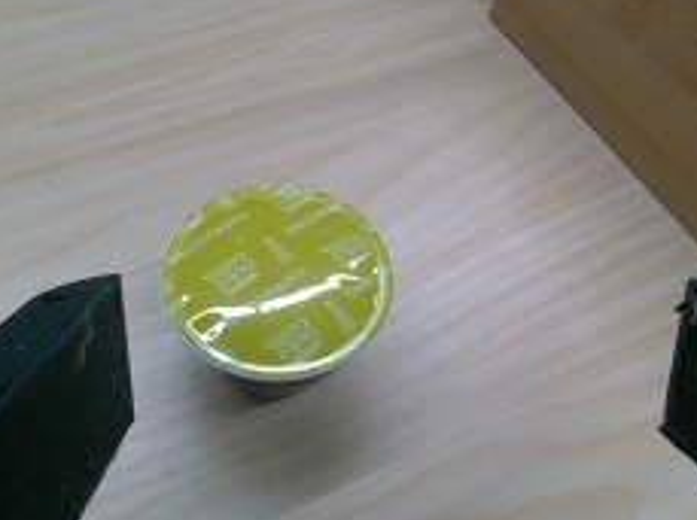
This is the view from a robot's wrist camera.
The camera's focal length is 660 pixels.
Guess how far the yellow-green Cappuccino capsule is from the lens. [inches] -> 6.0 inches
Give me the width of the yellow-green Cappuccino capsule, please. [inches] -> 2.0 inches
